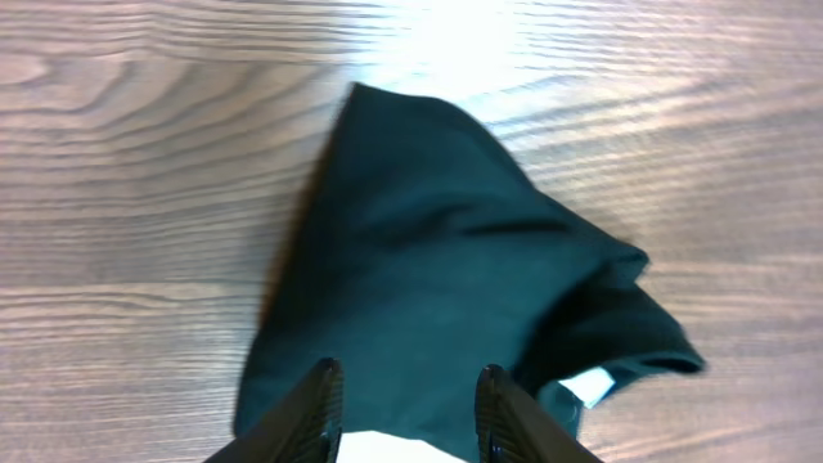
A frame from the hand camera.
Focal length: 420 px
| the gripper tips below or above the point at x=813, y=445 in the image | above |
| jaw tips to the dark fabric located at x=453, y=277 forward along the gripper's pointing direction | 13.8 cm |
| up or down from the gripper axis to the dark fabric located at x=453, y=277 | down |
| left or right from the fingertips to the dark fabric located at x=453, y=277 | right |
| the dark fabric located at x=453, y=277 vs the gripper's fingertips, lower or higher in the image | higher |
